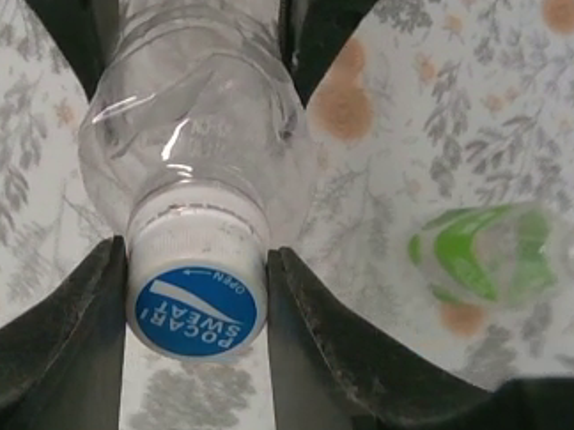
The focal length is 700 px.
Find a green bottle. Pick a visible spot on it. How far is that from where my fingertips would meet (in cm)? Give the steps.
Where the fingertips would meet: pixel (199, 260), depth ~ 14.9 cm
Green bottle: pixel (509, 253), depth ~ 40.1 cm
Ahead = object depth - fingertip depth = 40.1 - 14.9 = 25.2 cm
Right of the fingertips ~ 17.6 cm
Down from the fingertips ~ 2.9 cm
Distance = sqrt(ahead**2 + right**2 + down**2) = sqrt(25.2**2 + 17.6**2 + 2.9**2) = 30.9 cm
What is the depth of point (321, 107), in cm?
50.7
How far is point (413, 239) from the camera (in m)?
0.486
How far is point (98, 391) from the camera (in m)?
0.103
